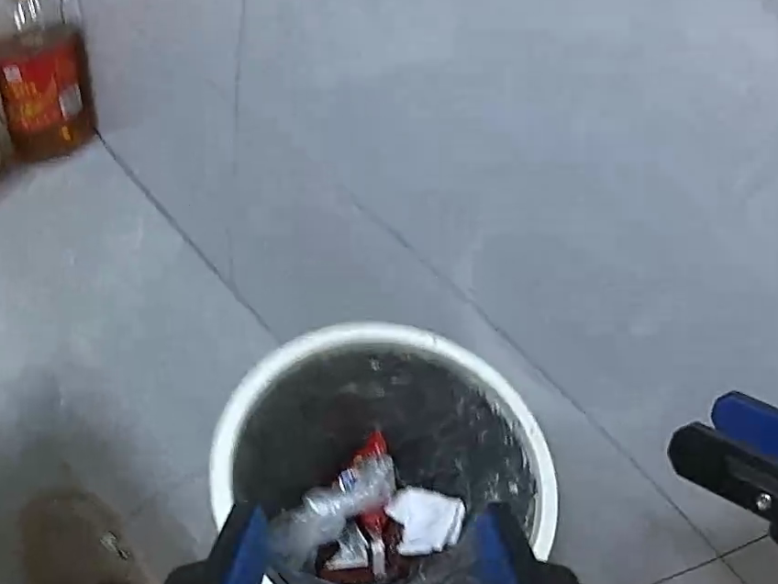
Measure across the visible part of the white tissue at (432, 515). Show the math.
Actual span ≈ 6.5 cm
Opposite edges: (399, 528), (463, 505)
Span in pixels = sqrt((463 - 399)^2 + (528 - 505)^2) = 68 px
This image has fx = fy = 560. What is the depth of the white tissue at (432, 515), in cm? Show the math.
Distance from the camera = focal length * actual span / span in pixels = 560 * 6.5 / 68 = 53.5 cm
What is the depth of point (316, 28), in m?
0.39
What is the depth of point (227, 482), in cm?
36.2
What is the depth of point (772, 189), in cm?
21.7
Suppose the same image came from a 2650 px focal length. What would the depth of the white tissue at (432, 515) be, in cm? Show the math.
Distance from the camera = focal length * actual span / span in pixels = 2650 * 6.5 / 68 = 253.3 cm
